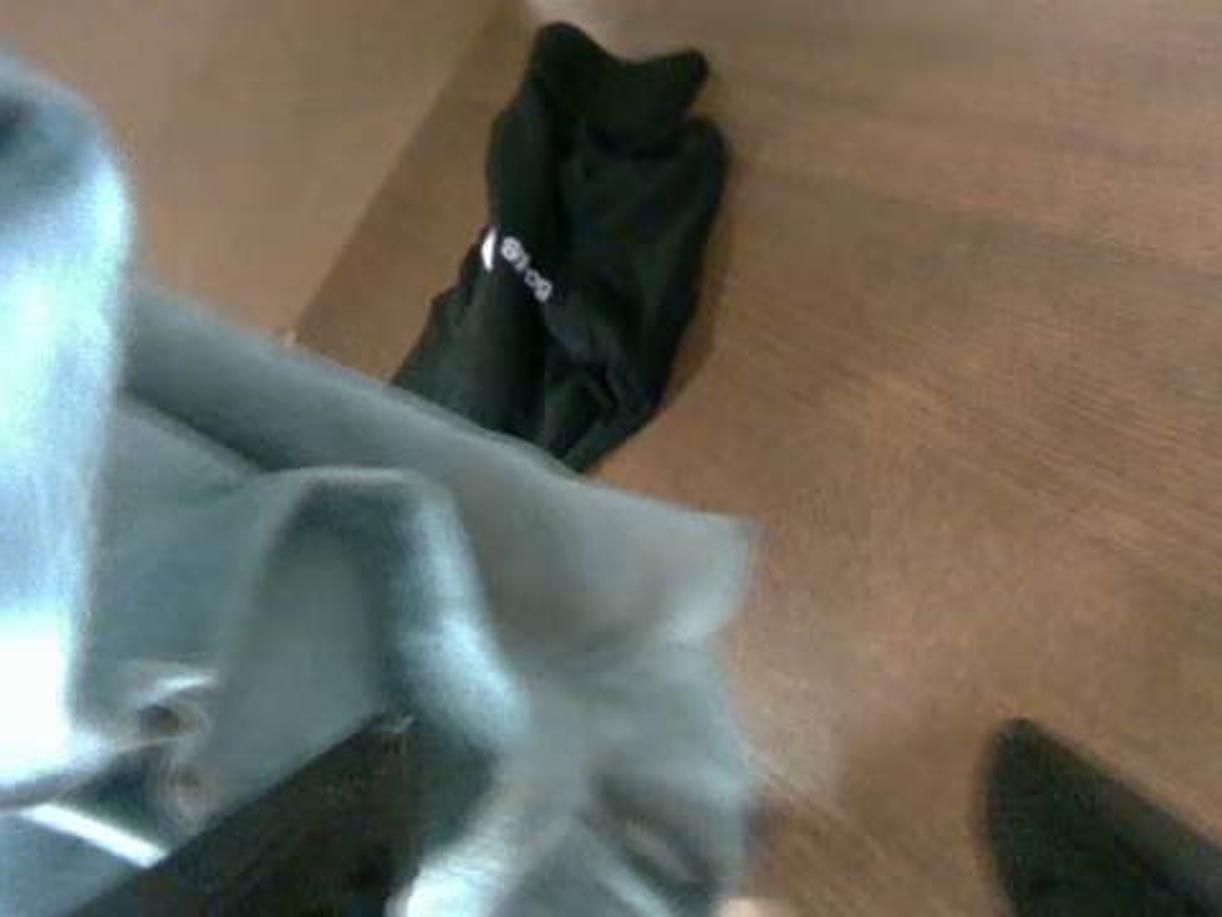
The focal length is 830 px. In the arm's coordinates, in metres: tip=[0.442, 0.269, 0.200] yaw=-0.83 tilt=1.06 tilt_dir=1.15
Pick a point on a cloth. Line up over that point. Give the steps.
Cloth: pixel (540, 357)
Spot straight below the gripper: (1109, 849)
Error right in the image ≈ -0.236 m
Error up in the image ≈ 0.253 m
Image right, in the arm's axes = (cos(yaw), sin(yaw)) = (cos(-0.83), sin(-0.83)) = (0.675, -0.738)
Image up, in the arm's axes = (-sin(yaw), cos(yaw)) = (0.738, 0.675)
Move = error right × image right + error up × image up = -0.236 × (0.675, -0.738) + 0.253 × (0.738, 0.675) = (0.027, 0.345) m
New position = tip + move = (0.442, 0.269) + (0.027, 0.345) = (0.469, 0.614) m
Length of the move = √(0.027² + 0.345²) = 0.346 m
Lined up already (within 0.02 m)? 0.346 ≥ 0.02, so no
